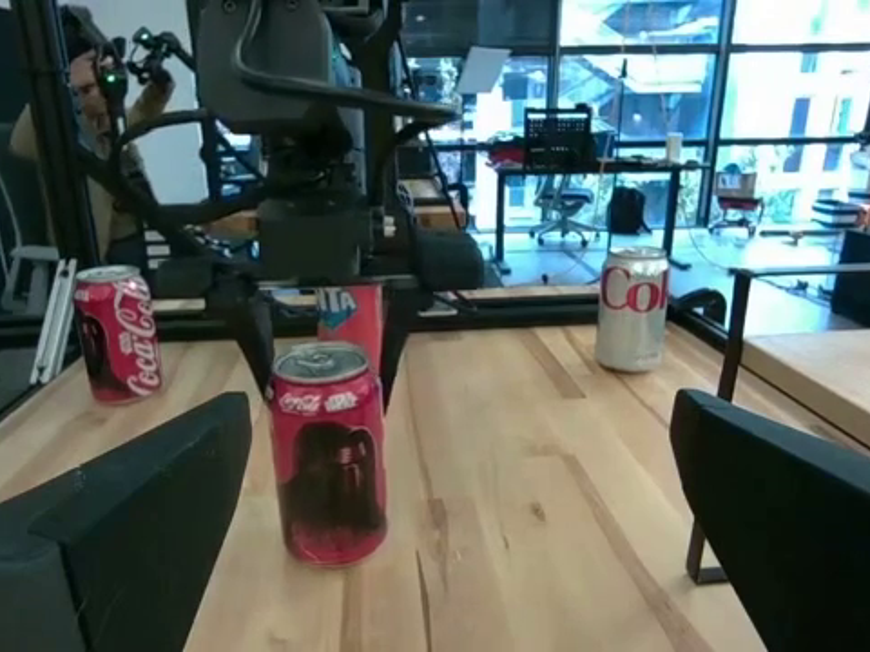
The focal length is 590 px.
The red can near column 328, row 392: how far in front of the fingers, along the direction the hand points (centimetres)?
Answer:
19.2 centimetres
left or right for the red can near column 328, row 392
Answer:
Left
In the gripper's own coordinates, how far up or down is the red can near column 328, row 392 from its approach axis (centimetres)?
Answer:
9.3 centimetres down
